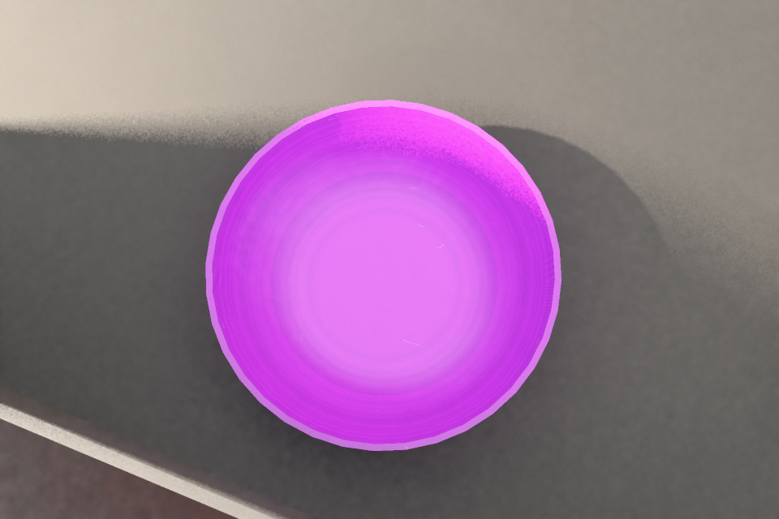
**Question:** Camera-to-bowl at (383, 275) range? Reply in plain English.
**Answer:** The range from the camera to the bowl at (383, 275) is 0.656 meters.

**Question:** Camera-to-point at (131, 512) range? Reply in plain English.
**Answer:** The range from the camera to the point at (131, 512) is 0.638 meters.

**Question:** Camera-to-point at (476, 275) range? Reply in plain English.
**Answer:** The range from the camera to the point at (476, 275) is 0.654 meters.

